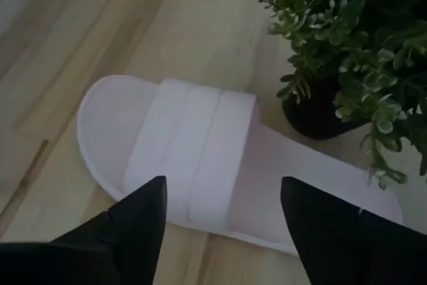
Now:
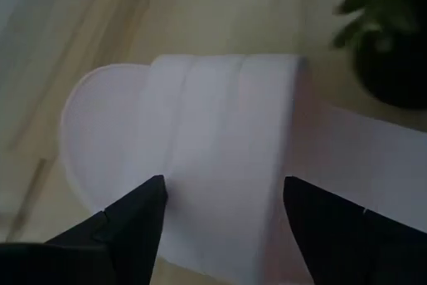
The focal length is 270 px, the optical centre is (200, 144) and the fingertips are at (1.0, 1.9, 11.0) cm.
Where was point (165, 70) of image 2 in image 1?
[169, 90]
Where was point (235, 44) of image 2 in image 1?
[207, 75]
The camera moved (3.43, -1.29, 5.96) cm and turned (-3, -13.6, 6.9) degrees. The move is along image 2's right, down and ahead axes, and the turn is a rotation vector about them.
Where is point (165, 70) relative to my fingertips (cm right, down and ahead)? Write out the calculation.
In image 1: (169, 90)
Lens distortion: small
Corrected for the turn = (169, 90) rotated by (3, 13.6, -6.9) degrees = (226, 76)
Shift in x = 226 - 165 = 61 px
Pixels from centre = 226 - 200 = 26 px
Depth = (focal length * move right - pixels from centre * move ahead) / shift = (270 * 3.43 - 26 * 5.96) / 61 = (926.1 - 154.96) / 61 = 771.14 / 61 = 12.6 cm
Right of the camera = (x - centre x) * depth / focal length = (165 - 200) * 12.6 / 270 = -1.6 cm
Down from the camera = (y - centre y) * depth / focal length = (70 - 144) * 12.6 / 270 = -3.5 cm
From the fingertips = (right, down, depth) - fingertips = (-1.6, -3.5, 12.6) - (1.0, 1.9, 11.0) = (-2.6, -5.4, 1.6) cm
Would the fingertips close on that exact spot? no
